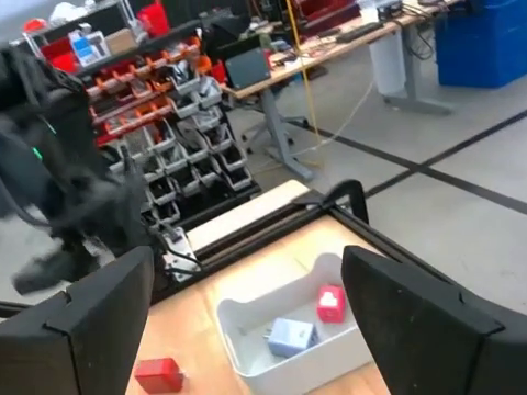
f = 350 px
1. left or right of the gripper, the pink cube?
Right
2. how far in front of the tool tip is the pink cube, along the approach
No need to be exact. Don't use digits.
Thirty-two centimetres
